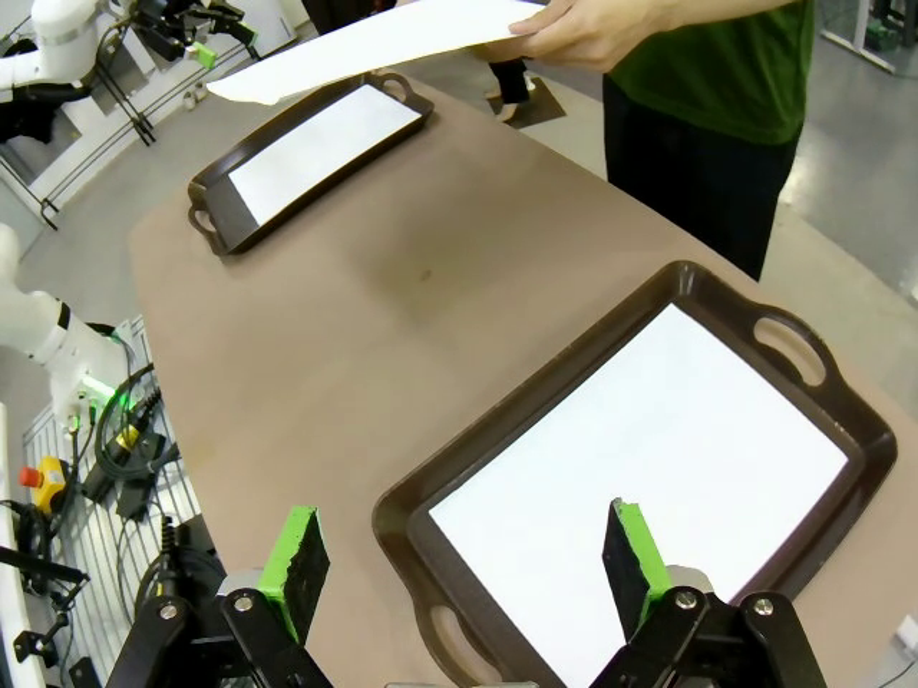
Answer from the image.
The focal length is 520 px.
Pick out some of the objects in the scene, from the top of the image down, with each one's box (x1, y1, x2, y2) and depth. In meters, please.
1. brown serving tray: [188, 73, 433, 257], 0.772 m
2. brown serving tray: [373, 262, 896, 688], 0.404 m

